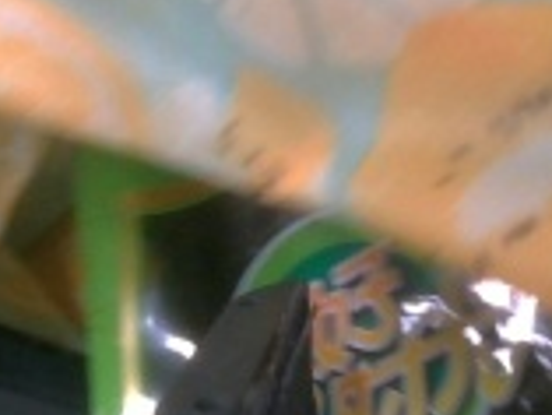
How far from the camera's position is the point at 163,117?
99mm

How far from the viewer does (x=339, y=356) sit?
4.54 inches

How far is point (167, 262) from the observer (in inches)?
5.39

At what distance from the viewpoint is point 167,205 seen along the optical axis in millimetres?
141

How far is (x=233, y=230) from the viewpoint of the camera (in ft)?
0.437

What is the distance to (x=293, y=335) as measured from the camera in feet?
0.282

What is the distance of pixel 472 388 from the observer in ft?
0.381

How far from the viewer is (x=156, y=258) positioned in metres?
0.137
